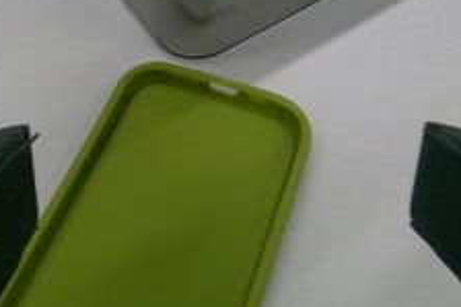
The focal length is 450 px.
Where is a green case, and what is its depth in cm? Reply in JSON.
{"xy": [134, 291], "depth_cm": 14.7}
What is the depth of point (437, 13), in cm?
20.1
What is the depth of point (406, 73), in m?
0.185
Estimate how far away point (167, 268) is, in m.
0.150
